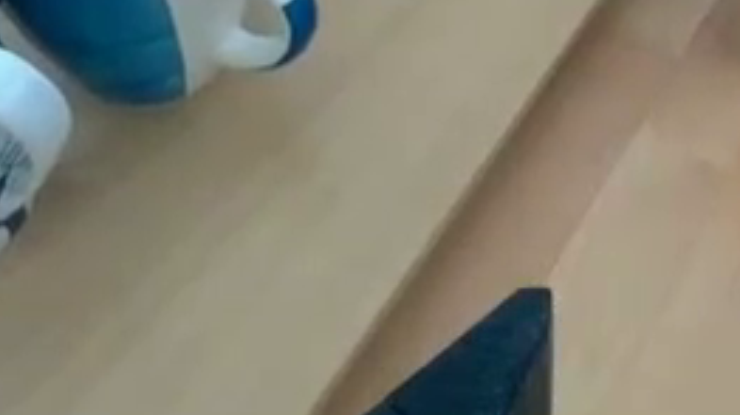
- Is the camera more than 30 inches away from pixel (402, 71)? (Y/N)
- N
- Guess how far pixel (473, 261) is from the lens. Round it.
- 15 inches
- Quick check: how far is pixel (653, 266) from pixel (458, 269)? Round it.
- 3 inches
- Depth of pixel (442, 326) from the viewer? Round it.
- 14 inches
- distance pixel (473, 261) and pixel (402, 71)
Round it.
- 3 inches
